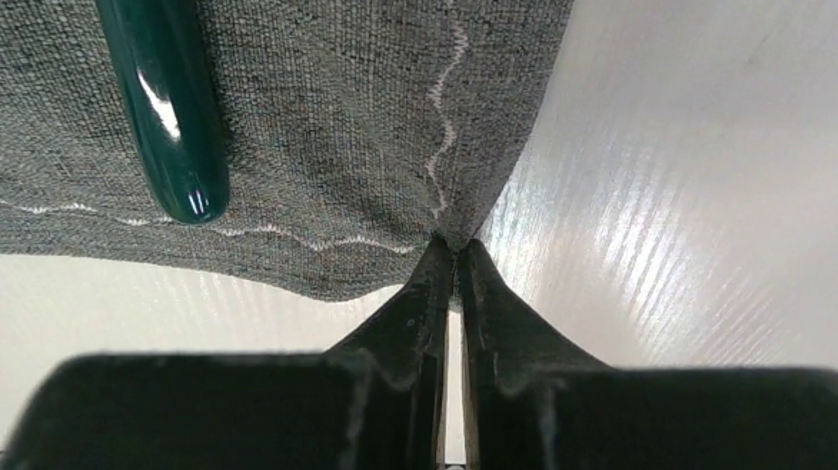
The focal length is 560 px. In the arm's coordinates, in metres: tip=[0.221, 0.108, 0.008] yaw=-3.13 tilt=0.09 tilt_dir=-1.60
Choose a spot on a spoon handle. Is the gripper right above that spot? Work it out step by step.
Spoon handle: pixel (145, 29)
Where the gripper would land: (455, 242)
Offset right in the image: about -0.054 m
Offset up in the image: about 0.068 m
Image right, in the arm's axes = (cos(yaw), sin(yaw)) = (cos(-3.13), sin(-3.13)) = (-1.000, -0.012)
Image up, in the arm's axes = (-sin(yaw), cos(yaw)) = (0.012, -1.000)
Move = offset right * image right + offset up * image up = -0.054 * (-1.000, -0.012) + 0.068 * (0.012, -1.000) = (0.055, -0.067) m
Goal = tip + move = (0.221, 0.108) + (0.055, -0.067) = (0.276, 0.041) m
Length of the move = sqrt(0.055^2 + (-0.067)^2) = 0.087 m
Lined up (within 0.02 m)? 0.087 >= 0.02, so no
